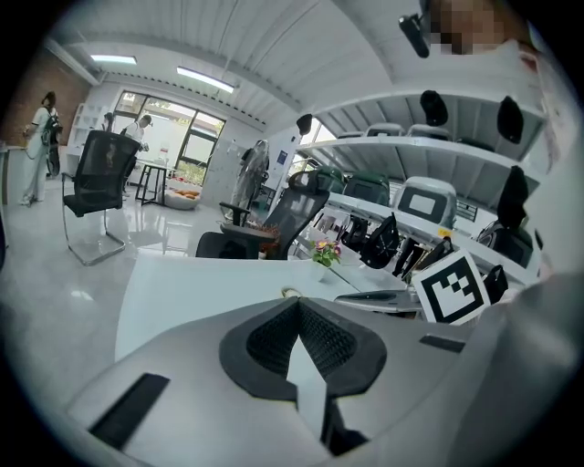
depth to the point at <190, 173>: 10.3ft
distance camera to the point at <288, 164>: 4.4ft
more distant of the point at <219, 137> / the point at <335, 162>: the point at <219, 137>
